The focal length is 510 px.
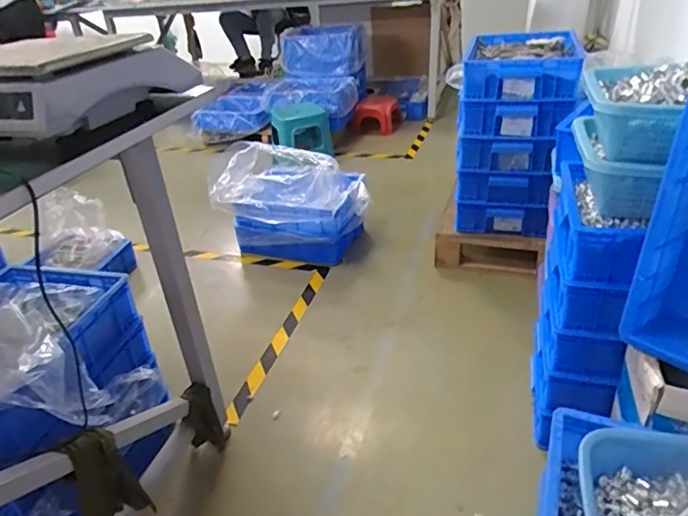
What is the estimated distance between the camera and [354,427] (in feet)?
3.883

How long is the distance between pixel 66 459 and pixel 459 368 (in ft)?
3.514

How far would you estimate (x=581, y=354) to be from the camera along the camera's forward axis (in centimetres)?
96.6

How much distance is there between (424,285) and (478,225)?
261mm

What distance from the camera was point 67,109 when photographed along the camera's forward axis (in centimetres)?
67.8

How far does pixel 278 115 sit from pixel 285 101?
0.259 meters

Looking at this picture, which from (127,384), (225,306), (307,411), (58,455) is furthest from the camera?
(225,306)

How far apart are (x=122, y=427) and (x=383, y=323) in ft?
2.573

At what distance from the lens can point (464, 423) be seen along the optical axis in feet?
4.650

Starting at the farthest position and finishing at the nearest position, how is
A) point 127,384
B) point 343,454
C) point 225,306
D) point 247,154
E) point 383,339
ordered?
point 247,154, point 225,306, point 383,339, point 343,454, point 127,384

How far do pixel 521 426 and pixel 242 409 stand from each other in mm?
776

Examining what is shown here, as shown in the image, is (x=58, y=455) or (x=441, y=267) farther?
(x=441, y=267)

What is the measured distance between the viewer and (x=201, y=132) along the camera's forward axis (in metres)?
2.763

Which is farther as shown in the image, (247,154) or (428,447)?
(247,154)

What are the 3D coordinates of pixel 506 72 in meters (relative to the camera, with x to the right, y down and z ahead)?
(0.431, -0.494, 1.392)

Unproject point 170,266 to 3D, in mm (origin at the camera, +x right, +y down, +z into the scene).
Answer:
(-337, 17, 986)

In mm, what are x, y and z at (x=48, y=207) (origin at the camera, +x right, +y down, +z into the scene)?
(-1025, -174, 1734)

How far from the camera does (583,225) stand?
0.876 meters

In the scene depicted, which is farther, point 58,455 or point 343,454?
point 343,454

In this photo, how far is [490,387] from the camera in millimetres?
1496

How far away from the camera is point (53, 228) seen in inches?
70.85

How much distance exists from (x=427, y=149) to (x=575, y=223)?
1.821 metres

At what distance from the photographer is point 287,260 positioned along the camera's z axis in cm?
186.3
